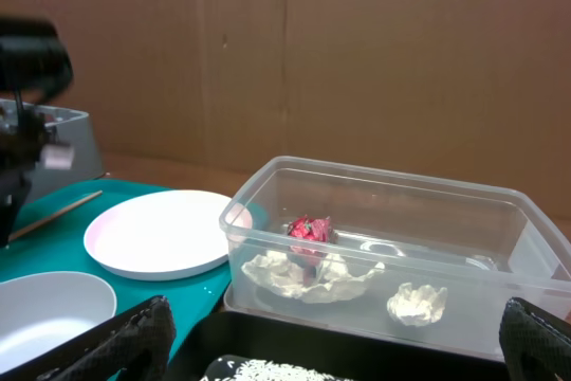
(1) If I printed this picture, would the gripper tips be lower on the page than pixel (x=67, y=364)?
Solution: No.
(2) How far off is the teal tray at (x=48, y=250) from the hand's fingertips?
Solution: 43.8 centimetres.
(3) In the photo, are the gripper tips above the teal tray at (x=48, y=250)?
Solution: No.
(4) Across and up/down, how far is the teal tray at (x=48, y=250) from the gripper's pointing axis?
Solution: Left 32.8 centimetres and down 15.2 centimetres.
